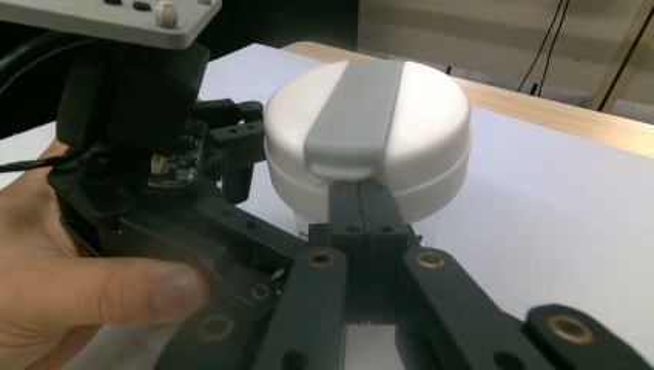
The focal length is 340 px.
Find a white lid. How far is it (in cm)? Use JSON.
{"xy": [418, 165], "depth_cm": 9.1}
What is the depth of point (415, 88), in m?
0.12
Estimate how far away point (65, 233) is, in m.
0.12
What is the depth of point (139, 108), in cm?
9.5
